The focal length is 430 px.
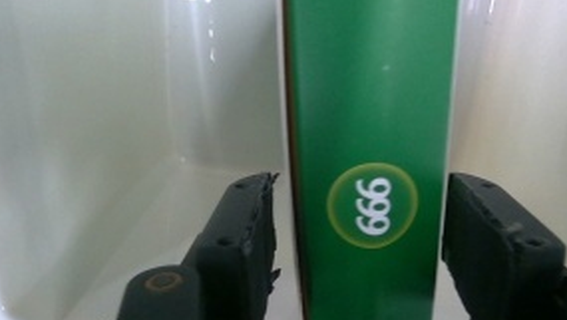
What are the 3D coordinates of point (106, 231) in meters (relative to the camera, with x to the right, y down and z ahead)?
(-0.062, 0.025, 0.157)

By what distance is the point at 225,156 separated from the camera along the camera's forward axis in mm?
226

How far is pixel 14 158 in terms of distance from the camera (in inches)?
4.56

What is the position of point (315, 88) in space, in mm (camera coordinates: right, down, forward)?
(5, -11, 67)

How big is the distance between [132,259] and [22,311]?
0.142ft

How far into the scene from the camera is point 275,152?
22.3cm

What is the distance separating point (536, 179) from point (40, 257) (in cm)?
16.8

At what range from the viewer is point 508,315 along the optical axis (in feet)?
0.226

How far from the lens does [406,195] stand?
7.4 centimetres

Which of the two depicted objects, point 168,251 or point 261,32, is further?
point 261,32

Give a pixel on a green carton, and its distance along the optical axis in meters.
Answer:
(369,146), 0.068 meters

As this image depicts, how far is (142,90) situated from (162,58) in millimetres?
19

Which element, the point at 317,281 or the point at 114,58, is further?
the point at 114,58

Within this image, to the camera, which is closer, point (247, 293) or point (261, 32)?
point (247, 293)

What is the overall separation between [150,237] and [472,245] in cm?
12.5

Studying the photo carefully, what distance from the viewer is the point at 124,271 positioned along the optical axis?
0.146 metres

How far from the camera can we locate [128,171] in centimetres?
19.0

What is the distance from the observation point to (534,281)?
6.6cm
